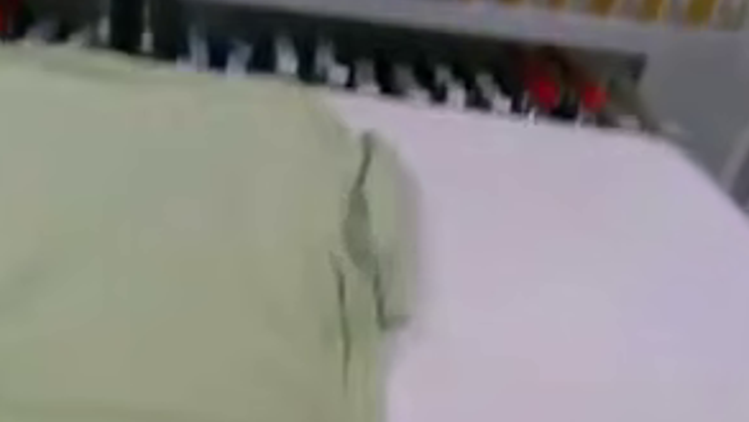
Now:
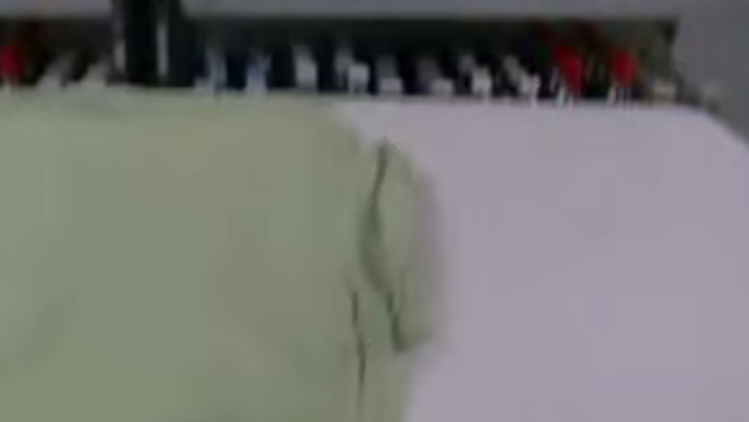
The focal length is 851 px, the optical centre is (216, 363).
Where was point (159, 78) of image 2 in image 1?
[143, 52]
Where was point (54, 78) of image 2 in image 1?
[36, 38]
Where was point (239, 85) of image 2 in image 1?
[219, 68]
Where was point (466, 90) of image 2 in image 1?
[441, 100]
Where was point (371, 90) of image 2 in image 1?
[350, 88]
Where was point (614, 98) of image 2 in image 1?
[582, 124]
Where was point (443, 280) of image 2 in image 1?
[422, 271]
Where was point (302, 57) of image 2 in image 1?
[284, 49]
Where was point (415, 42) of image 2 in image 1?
[395, 48]
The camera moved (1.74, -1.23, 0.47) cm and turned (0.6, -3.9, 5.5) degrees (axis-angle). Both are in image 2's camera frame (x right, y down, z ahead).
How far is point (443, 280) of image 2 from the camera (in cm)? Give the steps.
In image 1: (422, 271)
Lens distortion: small
Without the rotation = (422, 271) rotated by (-0.6, 3.9, -5.5) degrees = (474, 256)
Parallax in x = 474 - 443 = 31 px
Pixels from centre = 474 - 216 = 258 px
Depth = (focal length × move right - pixels from centre × move ahead) / parallax = (851 × 1.74 - 258 × 0.47) / 31 = (1480.74 - 121.26) / 31 = 1359.48 / 31 = 43.9 cm
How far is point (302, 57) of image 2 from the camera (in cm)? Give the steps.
In image 1: (284, 49)
Lens distortion: small
Without the rotation = (284, 49) rotated by (-0.6, 3.9, -5.5) degrees = (312, 49)
Parallax in x = 312 - 302 = 10 px
Pixels from centre = 312 - 216 = 96 px
Depth = (focal length × move right - pixels from centre × move ahead) / parallax = (851 × 1.74 - 96 × 0.47) / 10 = (1480.74 - 45.12) / 10 = 1435.62 / 10 = 143.6 cm
